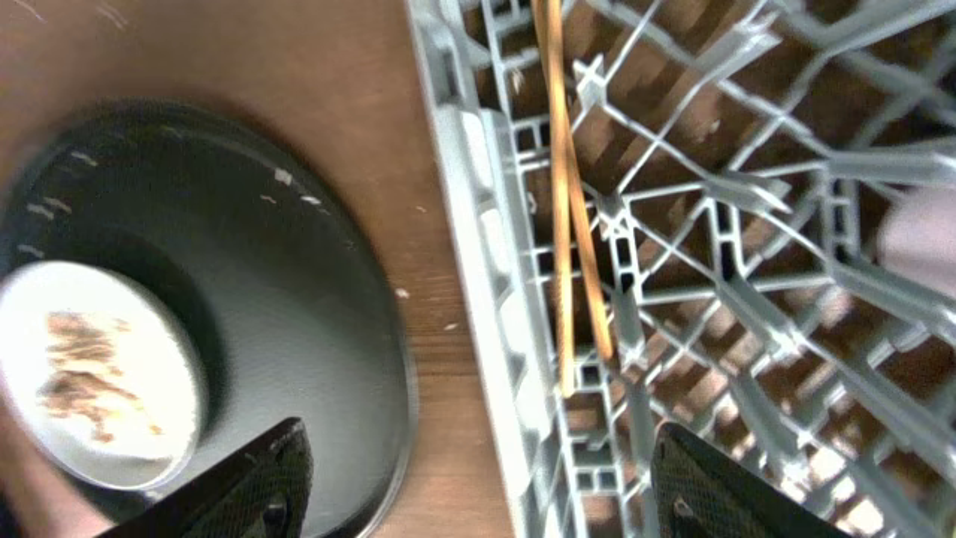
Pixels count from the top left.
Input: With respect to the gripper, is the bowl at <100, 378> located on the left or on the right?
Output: Left
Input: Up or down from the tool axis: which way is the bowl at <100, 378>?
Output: Down
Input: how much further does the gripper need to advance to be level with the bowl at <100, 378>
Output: Roughly 227 mm
